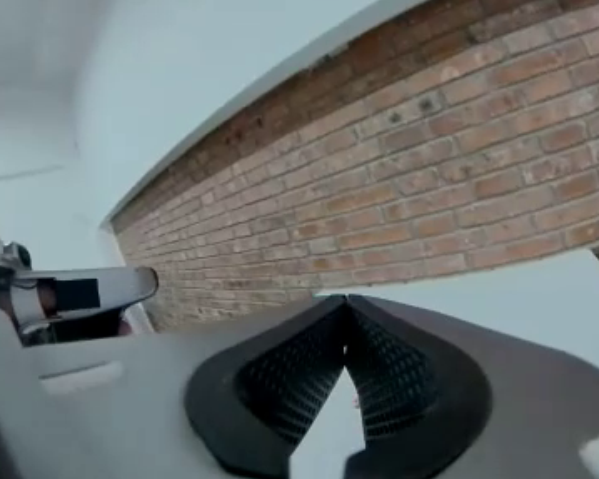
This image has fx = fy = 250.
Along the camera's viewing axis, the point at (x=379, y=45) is four hundred sixty-four millimetres out.
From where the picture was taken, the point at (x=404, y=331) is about eighty millimetres away.
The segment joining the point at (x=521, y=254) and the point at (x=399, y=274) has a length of three hundred twenty-one millimetres.
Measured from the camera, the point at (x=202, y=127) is seven hundred seventy-seven millimetres away.
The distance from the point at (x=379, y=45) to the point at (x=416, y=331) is six hundred thirty-nine millimetres.
